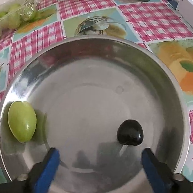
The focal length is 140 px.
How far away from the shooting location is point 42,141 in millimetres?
162

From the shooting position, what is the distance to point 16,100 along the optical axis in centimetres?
17.1

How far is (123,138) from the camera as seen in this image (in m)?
0.134

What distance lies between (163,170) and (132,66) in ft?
0.438

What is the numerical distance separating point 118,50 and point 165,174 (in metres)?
0.152

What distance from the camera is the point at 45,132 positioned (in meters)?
0.166

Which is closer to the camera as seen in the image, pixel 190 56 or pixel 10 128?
pixel 10 128

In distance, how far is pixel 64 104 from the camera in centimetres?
17.8

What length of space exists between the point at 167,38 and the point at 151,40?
3.3 cm

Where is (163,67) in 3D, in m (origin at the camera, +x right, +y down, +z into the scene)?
(0.076, -0.036, 0.143)

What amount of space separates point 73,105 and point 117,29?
0.501ft

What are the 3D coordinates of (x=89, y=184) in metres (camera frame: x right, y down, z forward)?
(-0.008, 0.099, 0.134)

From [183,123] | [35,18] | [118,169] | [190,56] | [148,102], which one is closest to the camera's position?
[183,123]

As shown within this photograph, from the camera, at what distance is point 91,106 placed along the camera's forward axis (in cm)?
17.2

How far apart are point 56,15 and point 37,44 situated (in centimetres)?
9.3

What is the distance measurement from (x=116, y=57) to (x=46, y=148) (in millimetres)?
151

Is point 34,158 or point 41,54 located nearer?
point 34,158

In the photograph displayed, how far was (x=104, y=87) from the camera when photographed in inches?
7.04

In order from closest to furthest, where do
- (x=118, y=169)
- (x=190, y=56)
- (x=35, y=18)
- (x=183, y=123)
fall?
1. (x=183, y=123)
2. (x=118, y=169)
3. (x=190, y=56)
4. (x=35, y=18)

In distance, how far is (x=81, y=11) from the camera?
0.256 meters

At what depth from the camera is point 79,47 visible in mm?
185

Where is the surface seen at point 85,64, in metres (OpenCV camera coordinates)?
(-0.015, -0.046, 0.193)
